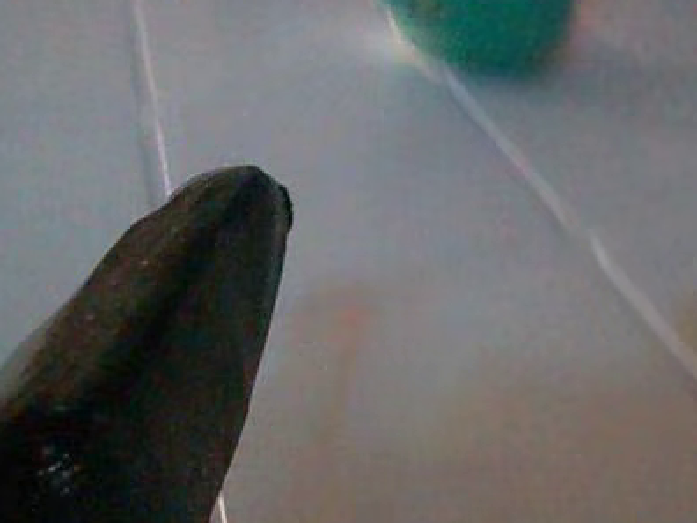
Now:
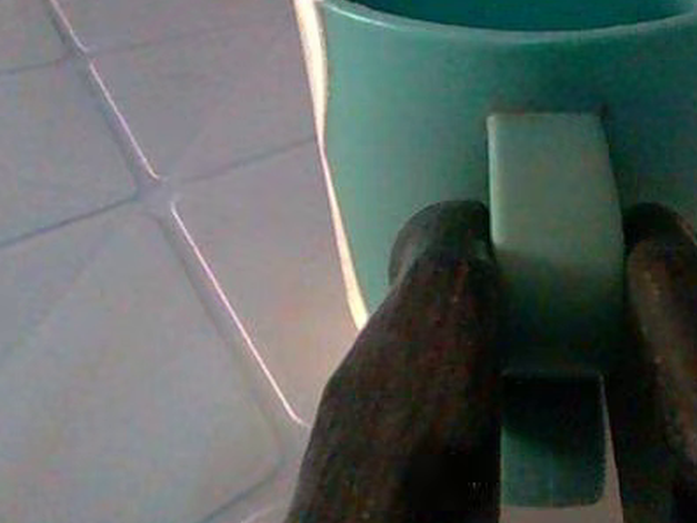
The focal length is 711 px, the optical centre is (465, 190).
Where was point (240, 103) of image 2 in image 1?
out of view
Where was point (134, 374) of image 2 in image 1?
[342, 25]
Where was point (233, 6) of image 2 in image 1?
out of view
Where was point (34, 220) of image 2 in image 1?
out of view
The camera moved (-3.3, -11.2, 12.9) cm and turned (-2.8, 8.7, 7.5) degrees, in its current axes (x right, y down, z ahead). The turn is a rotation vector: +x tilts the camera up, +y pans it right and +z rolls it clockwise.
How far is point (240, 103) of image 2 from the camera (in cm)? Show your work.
Match in image 1: out of view, so can't triangulate
Depth ≈ 25.7 cm
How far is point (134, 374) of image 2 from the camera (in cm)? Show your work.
Match in image 1: (342, 25)
Lens distortion: small
Corrected for the turn = (342, 25) rotated by (2.8, -8.7, -7.5) degrees = (200, 6)
Disparity in y = 6 − 374 = -368 px
Pixels from centre = 6 − 190 = -184 px
Depth = (focal length × move down − pixels from centre × move ahead) ÷ disparity = (711 × (-11.2) − (-184) × 12.9) ÷ (-368) = (-7963.2 − (-2373.6)) ÷ (-368) = -5589.6 ÷ (-368) = 15.2 cm
